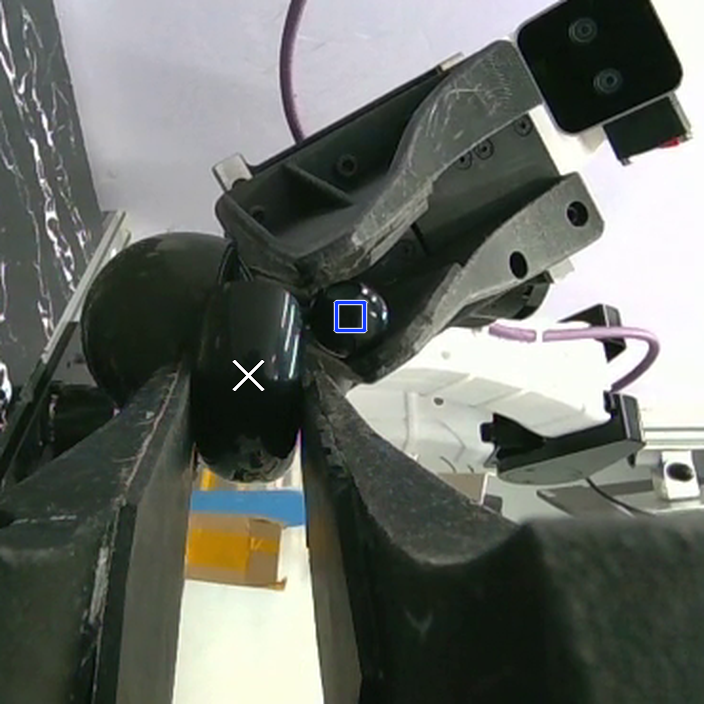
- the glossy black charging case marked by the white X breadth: 19 millimeters
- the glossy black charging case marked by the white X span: 39 millimeters
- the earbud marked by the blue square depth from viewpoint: 141 millimeters
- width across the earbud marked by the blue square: 15 millimeters
